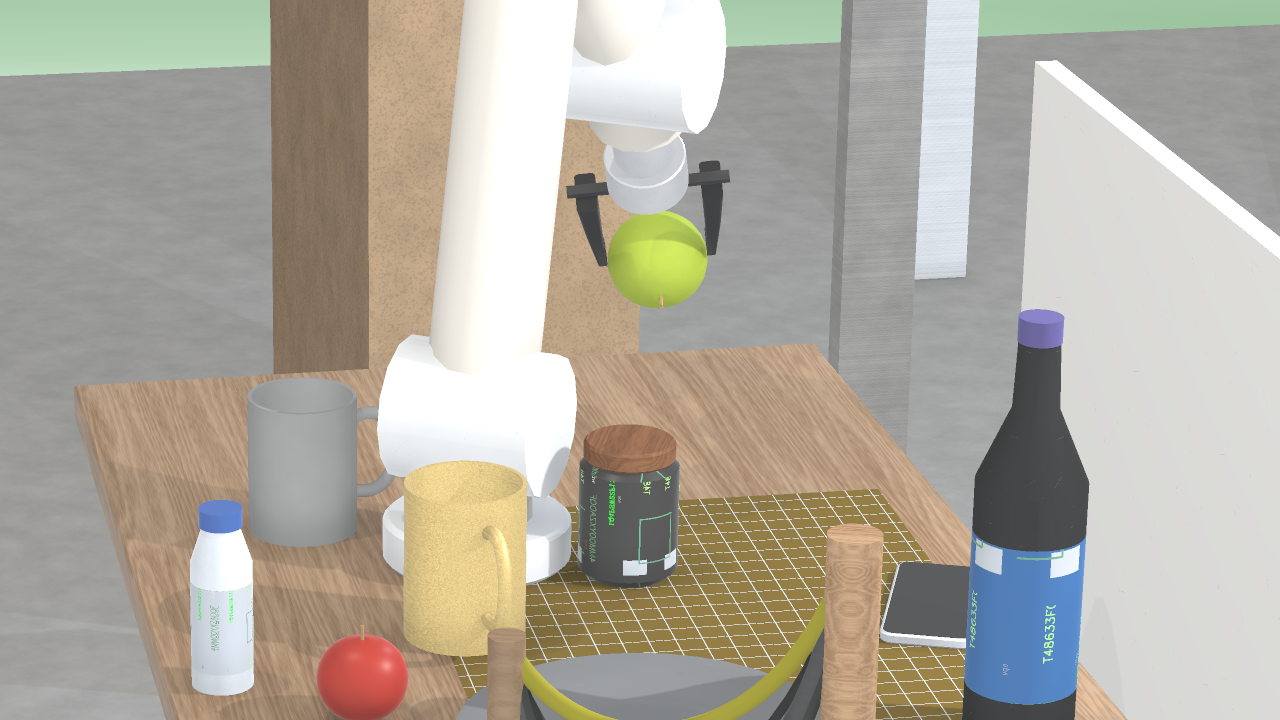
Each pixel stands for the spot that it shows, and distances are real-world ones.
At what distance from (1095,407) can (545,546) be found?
2.026 ft

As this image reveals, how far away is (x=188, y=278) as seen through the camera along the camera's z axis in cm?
613.6

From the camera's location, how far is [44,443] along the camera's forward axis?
5451 mm

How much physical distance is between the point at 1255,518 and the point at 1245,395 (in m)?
0.09

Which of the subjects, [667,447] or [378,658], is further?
[667,447]

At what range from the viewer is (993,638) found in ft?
8.80

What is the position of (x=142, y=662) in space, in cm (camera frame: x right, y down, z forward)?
(-58.9, 35.8, 476.5)

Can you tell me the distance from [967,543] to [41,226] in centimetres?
352.6

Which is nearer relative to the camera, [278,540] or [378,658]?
[378,658]

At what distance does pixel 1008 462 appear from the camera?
8.695ft

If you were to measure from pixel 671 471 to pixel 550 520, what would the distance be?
0.11 metres

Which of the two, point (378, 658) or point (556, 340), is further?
point (556, 340)

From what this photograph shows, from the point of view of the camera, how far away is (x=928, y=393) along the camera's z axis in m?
5.72

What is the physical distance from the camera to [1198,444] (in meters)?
3.15

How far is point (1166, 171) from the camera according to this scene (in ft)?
10.44

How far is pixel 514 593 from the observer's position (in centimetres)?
285.0

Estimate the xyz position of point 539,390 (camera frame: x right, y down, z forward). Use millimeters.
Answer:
(-73, 22, 2932)

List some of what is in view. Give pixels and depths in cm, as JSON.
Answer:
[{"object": "bottle", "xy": [1028, 547], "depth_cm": 265.3}]
